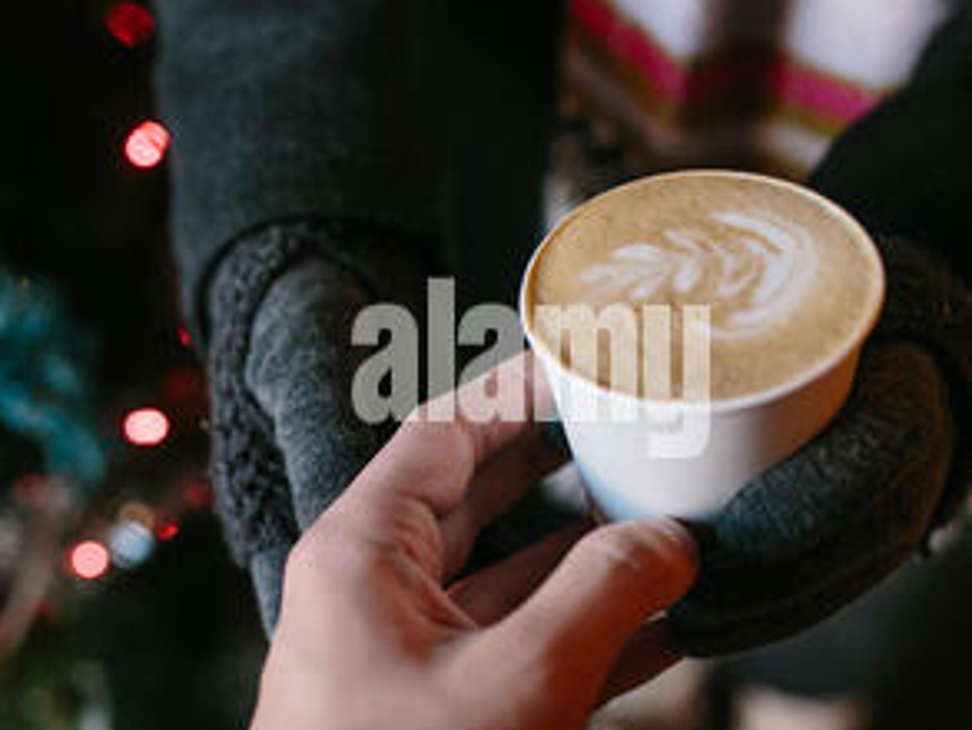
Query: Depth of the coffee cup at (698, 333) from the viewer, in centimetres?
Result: 32.1 centimetres
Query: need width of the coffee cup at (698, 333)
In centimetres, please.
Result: 8.5 centimetres
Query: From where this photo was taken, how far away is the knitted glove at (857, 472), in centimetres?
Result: 33.4 centimetres
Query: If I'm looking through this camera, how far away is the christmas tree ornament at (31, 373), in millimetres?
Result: 474 millimetres
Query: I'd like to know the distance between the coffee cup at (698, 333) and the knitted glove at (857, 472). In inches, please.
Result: 2.1 inches
